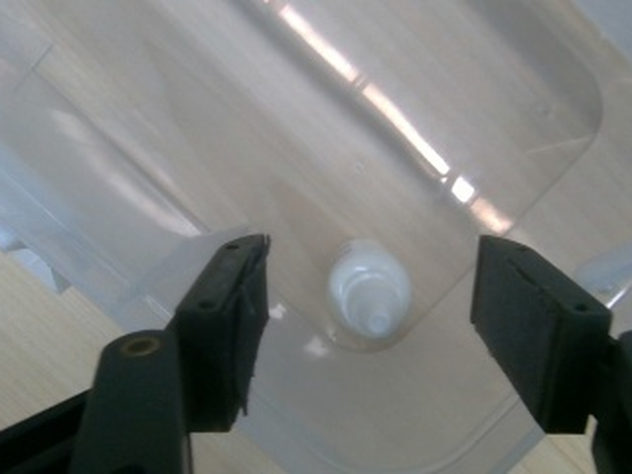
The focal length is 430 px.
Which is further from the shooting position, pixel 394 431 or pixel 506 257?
pixel 394 431

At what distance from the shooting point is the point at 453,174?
20.2 cm

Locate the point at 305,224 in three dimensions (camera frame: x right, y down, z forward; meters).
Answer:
(-0.005, -0.006, 0.207)

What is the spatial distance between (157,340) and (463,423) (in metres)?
0.196

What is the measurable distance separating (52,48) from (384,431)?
0.802ft

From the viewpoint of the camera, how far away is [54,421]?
0.205ft

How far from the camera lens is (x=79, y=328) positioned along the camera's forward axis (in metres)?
0.216

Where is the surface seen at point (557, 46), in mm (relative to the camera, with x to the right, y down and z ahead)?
(113, -89, 195)

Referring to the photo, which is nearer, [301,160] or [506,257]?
[506,257]

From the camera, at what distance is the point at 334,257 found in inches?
8.19

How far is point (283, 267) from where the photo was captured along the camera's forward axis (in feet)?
0.687

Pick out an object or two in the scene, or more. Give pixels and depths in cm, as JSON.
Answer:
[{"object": "small white bottle", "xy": [368, 289], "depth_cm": 20.7}]

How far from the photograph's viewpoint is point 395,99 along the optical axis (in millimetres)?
199

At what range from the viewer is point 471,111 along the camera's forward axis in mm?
199

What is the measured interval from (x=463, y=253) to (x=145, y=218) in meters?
0.154

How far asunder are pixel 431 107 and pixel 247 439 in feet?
0.616

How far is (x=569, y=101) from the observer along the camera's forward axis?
197mm
